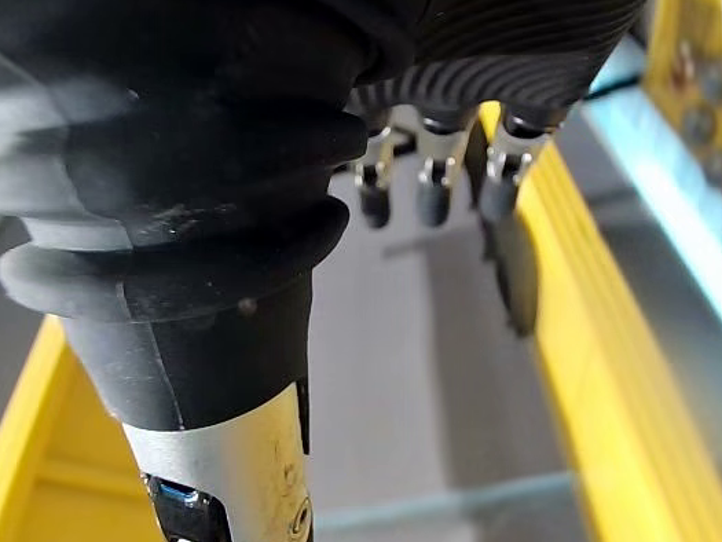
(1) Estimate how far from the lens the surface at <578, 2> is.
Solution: 7.5 centimetres
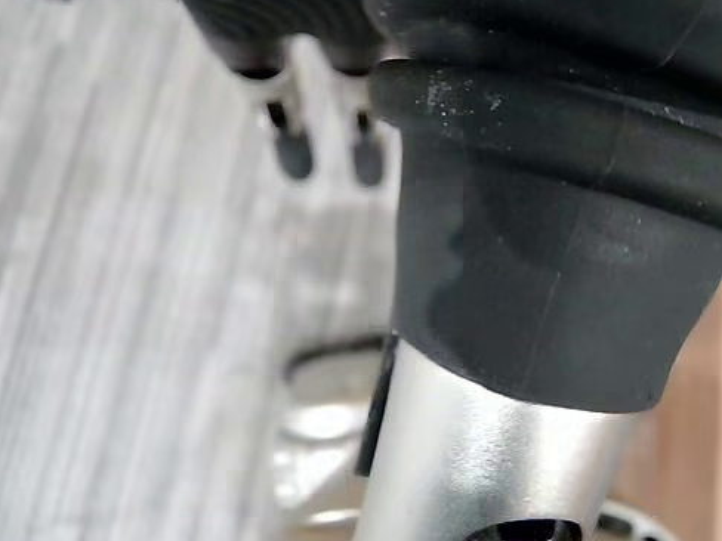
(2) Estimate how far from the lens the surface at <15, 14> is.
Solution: 60.1 centimetres
